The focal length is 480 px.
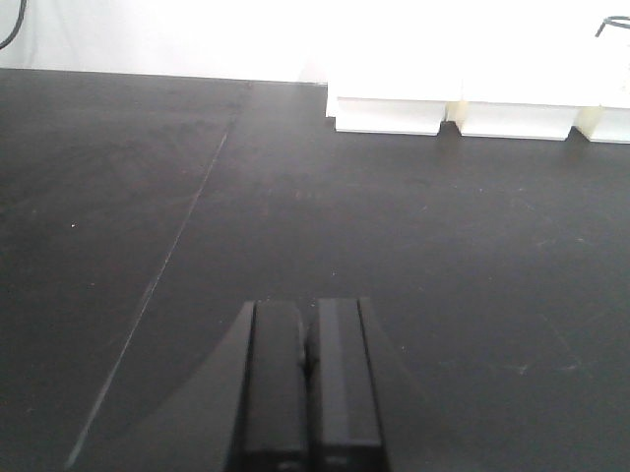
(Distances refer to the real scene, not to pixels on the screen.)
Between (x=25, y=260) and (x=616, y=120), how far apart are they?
0.644 metres

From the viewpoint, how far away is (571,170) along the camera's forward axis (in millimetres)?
541

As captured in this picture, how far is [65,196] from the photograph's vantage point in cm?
46.2

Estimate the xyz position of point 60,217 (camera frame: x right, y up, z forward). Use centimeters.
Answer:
(-21.6, -0.3, 43.2)

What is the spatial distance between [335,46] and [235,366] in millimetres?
732

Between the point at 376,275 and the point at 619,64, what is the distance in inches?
19.87

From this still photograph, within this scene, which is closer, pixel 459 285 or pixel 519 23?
pixel 459 285

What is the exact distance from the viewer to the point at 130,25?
76.0cm

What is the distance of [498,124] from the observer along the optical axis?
0.599m

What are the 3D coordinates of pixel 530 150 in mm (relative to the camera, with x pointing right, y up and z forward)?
(271, 76, 582)

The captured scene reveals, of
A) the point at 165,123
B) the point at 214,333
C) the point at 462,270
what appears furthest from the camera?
the point at 165,123

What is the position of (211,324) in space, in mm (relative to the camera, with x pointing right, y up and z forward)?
(-63, -75, 328)

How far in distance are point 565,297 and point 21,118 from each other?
641 millimetres

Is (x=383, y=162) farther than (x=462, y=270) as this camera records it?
Yes

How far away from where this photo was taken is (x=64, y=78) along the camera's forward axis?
0.766 meters

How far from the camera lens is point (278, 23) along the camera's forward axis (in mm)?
750

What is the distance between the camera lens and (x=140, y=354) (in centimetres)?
30.5

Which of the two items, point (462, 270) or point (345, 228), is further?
point (345, 228)

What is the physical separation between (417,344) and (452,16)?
1.892ft

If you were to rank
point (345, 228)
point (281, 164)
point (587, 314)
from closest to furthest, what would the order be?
point (587, 314)
point (345, 228)
point (281, 164)

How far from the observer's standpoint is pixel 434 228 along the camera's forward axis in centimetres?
43.4

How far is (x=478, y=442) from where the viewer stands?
10.12 inches

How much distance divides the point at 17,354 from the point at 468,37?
0.704 m
